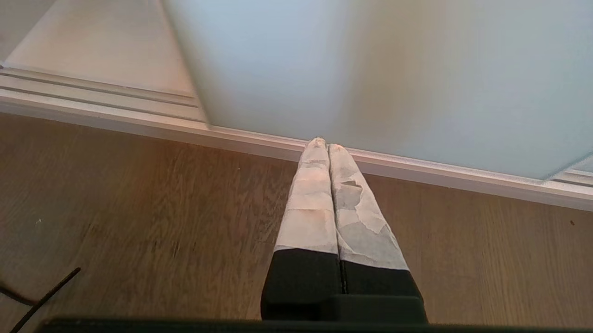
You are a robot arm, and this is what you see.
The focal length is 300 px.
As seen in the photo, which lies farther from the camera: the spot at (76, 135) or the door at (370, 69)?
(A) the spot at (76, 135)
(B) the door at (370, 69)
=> A
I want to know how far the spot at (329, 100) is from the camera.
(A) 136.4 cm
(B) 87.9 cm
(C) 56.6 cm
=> C
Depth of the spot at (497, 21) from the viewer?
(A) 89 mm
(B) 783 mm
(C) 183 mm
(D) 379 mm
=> D
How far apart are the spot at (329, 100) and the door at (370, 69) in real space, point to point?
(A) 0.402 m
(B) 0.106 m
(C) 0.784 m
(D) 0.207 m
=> B
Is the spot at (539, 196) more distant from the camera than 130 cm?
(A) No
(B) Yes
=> A
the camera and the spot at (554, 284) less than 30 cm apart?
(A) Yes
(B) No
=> B
